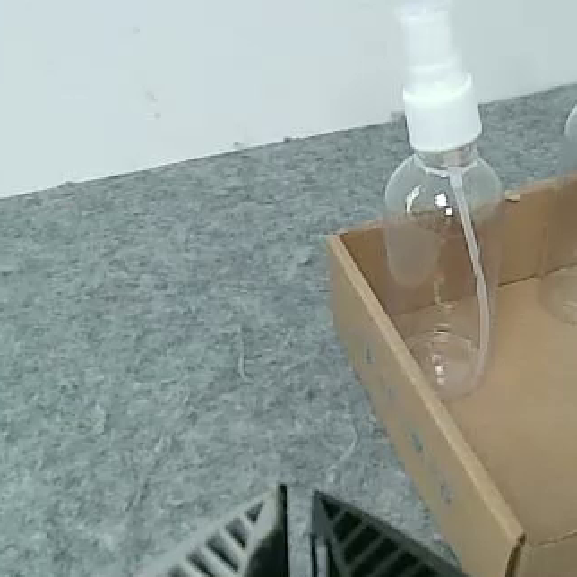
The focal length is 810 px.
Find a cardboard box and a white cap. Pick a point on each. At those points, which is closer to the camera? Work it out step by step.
Cardboard box: pixel (565, 479), depth: about 36.1 cm
White cap: pixel (441, 111), depth: about 30.5 cm
Depths: 30.5 < 36.1
Closer to the camera: white cap
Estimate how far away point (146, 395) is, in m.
0.407
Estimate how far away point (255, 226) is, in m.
0.500
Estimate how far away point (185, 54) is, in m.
0.546
